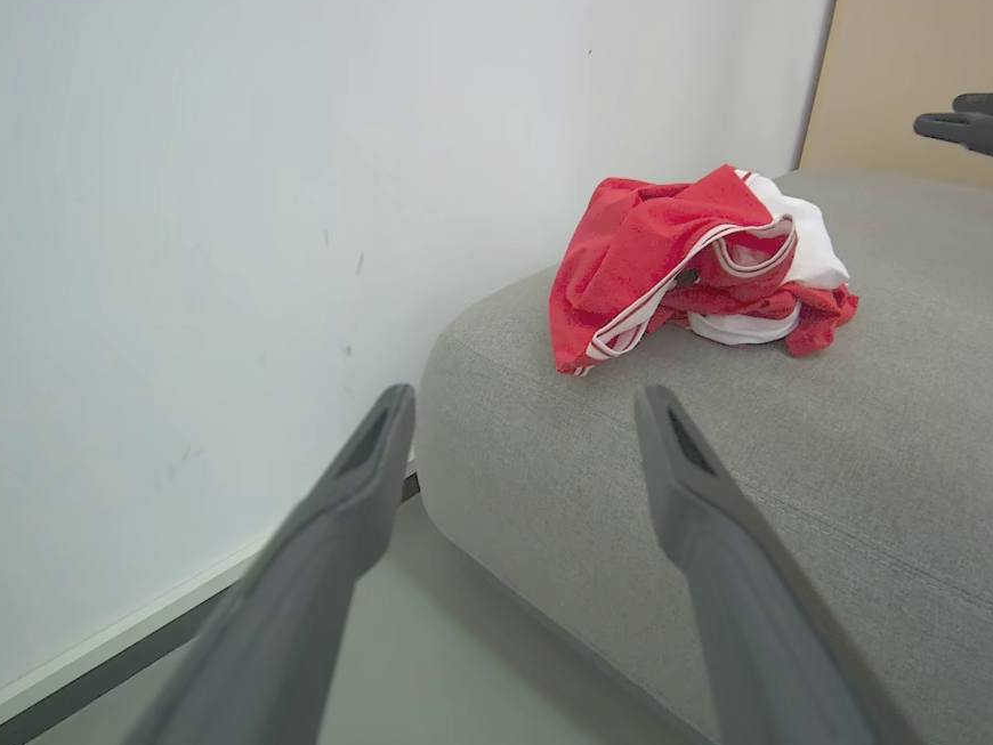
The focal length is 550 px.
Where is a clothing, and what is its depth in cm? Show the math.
Pixel: (704, 254)
Endpoints: (556, 279), (835, 255)
Apparent size = sqrt((835 - 556)^2 + (279 - 255)^2) = 280 px
Real size ≈ 21.4 cm
Depth = focal length * real size / apparent size = 550 * 21.4 / 280 = 42.0 cm
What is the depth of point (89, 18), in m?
0.357
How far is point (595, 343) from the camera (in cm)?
38.2
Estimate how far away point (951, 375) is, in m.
0.415
